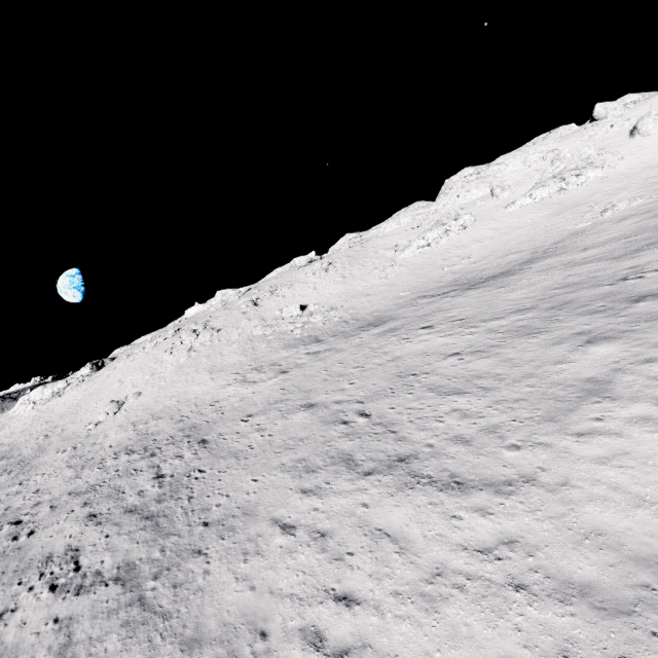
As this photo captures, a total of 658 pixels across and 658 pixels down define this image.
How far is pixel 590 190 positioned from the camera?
3975cm

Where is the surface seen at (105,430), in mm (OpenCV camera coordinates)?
(-20178, 9138, 29688)

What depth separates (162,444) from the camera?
2116cm

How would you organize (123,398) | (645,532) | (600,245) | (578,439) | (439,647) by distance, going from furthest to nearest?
(123,398) > (600,245) > (578,439) > (645,532) > (439,647)

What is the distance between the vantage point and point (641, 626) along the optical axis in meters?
5.86

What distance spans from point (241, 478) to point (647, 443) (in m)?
13.9

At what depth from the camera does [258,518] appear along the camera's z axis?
38.3 ft

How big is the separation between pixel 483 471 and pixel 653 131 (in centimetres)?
5680

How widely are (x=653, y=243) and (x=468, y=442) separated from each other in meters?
20.7

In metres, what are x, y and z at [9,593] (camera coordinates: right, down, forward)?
(-11.82, 9.80, 12.18)

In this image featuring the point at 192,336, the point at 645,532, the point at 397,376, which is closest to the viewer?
the point at 645,532

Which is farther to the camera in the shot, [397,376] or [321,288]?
[321,288]

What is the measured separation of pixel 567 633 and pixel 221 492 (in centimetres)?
1177

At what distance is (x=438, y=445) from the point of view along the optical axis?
39.2ft

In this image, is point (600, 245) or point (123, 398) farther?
point (123, 398)

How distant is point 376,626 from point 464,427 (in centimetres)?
705

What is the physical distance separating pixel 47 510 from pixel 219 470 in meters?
11.2

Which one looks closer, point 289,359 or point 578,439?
point 578,439

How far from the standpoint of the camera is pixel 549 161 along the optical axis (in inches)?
2036

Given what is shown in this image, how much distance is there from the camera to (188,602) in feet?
31.0

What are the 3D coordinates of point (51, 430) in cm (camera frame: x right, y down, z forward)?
(-2913, 1065, 3459)

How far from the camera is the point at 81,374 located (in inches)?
1893

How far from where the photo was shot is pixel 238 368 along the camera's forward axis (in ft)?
105
